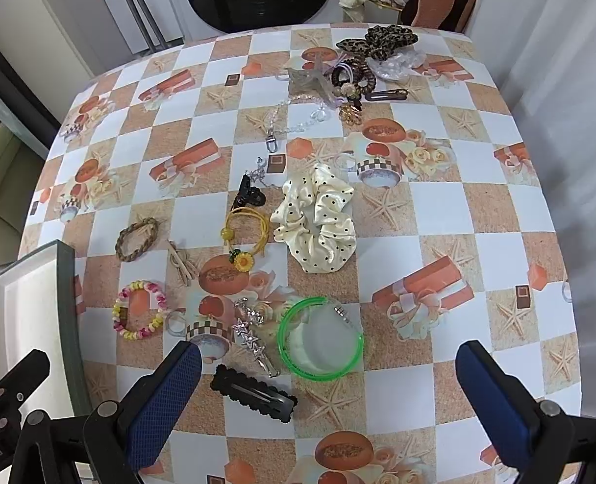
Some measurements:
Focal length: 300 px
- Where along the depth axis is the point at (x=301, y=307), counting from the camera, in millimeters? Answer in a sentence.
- Seen from the camera, the point at (x=301, y=307) lies at a depth of 271 millimeters.
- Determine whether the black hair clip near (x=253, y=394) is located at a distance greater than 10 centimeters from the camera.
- yep
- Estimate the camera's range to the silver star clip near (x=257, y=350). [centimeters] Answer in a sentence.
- The estimated depth of the silver star clip near (x=257, y=350) from the camera is 26.0 centimeters.
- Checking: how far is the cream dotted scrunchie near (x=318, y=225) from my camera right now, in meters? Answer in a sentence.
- Relative to the camera, the cream dotted scrunchie near (x=318, y=225) sits at a depth of 0.278 meters.
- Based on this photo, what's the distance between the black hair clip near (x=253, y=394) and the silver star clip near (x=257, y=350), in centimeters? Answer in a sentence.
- The black hair clip near (x=253, y=394) and the silver star clip near (x=257, y=350) sit about 4.2 centimeters from each other.
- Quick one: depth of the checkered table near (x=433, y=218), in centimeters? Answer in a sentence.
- The camera sees the checkered table near (x=433, y=218) at a depth of 29.6 centimeters.
